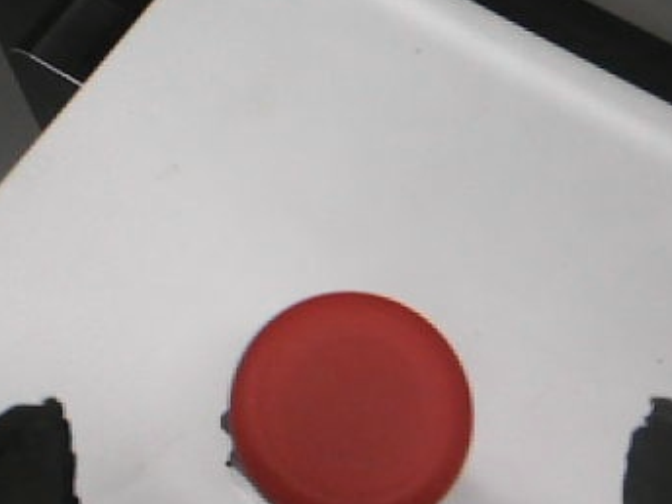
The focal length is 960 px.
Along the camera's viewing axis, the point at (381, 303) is 0.156 meters out.
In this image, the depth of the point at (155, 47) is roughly 0.257 meters.
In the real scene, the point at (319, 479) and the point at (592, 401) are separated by 0.104 meters, point to point.
